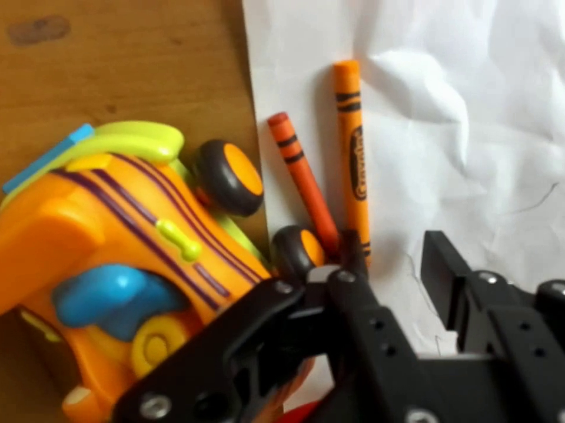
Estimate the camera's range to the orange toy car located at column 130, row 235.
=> ~12 centimetres
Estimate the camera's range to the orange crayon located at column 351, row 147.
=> ~15 centimetres
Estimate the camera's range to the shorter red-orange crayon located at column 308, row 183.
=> ~16 centimetres
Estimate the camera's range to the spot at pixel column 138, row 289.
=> ~13 centimetres
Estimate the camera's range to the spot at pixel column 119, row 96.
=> ~15 centimetres
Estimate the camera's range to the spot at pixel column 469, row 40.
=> ~14 centimetres
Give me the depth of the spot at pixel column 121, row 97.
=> ~15 centimetres
